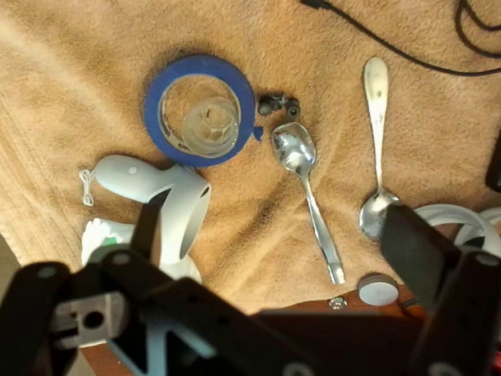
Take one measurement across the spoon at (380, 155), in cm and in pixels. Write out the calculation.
Actual size ≈ 18.7 cm
Edge pixels: (378, 238), (383, 61)
Size in pixels = √((383 - 378)² + (238 - 61)²) = 177 px
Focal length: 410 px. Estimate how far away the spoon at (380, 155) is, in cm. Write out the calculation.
Distance = focal length × actual size / size in pixels = 410 × 18.7 / 177 = 43.3 cm
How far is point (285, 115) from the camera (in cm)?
40.6
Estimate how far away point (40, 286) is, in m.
0.101
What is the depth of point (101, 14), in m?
0.396
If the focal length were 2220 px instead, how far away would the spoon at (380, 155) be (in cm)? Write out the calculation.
Distance = focal length × actual size / size in pixels = 2220 × 18.7 / 177 = 234.5 cm
